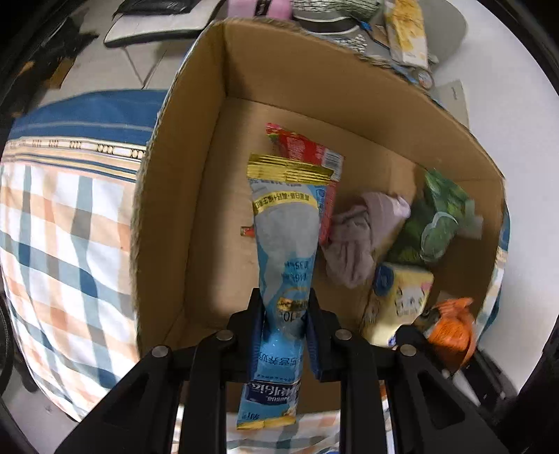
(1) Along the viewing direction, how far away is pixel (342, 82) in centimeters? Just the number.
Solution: 12.5
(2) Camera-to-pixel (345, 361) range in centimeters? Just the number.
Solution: 6.3
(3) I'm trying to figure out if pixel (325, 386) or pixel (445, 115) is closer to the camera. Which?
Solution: pixel (445, 115)
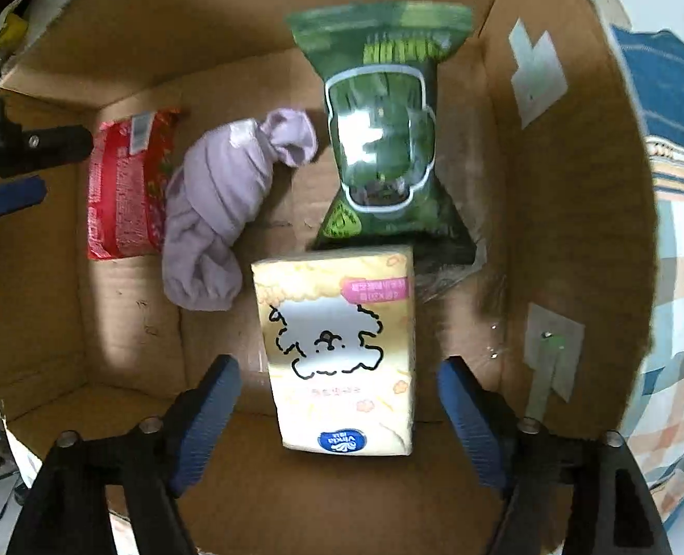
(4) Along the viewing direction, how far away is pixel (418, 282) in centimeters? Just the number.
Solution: 17.5
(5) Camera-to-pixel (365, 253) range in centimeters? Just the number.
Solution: 12.8
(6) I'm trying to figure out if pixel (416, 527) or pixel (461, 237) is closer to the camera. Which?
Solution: pixel (416, 527)
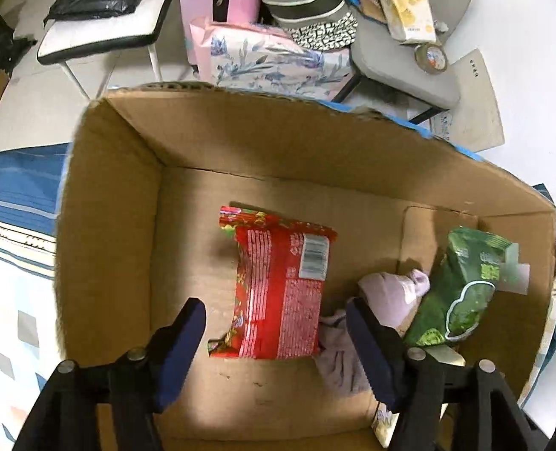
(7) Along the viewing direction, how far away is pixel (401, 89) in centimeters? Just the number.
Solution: 63.9
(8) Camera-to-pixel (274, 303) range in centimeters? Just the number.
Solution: 16.2
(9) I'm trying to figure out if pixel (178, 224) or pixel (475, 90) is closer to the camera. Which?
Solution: pixel (178, 224)
